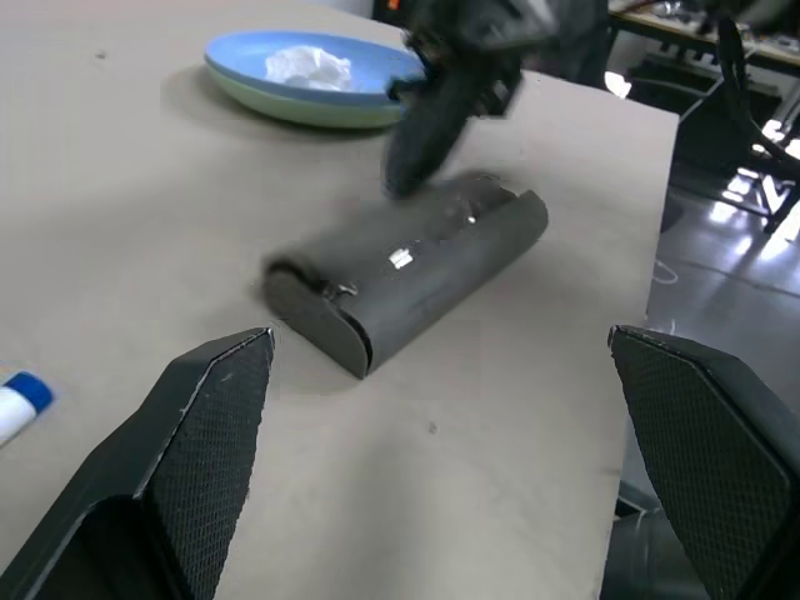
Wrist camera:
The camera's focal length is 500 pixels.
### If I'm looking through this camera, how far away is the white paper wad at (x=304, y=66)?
Maybe 0.347 m.

